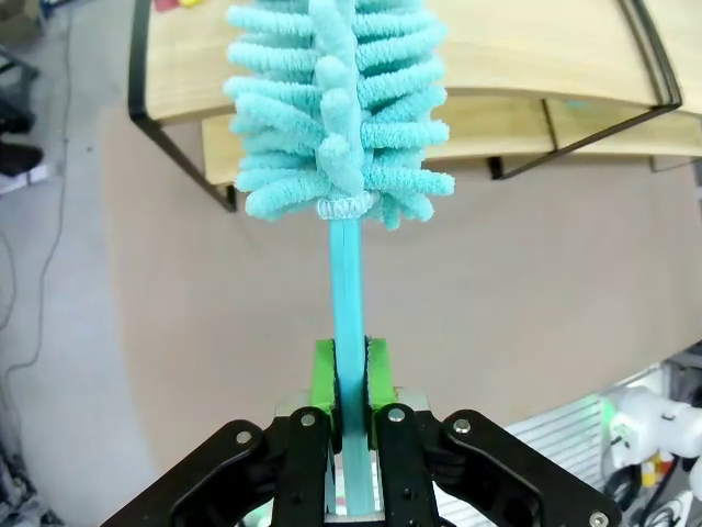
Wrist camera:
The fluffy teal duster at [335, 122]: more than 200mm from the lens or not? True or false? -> False.
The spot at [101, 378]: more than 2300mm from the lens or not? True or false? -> False.
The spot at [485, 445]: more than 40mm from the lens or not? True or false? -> True.
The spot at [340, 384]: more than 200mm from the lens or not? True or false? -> False.
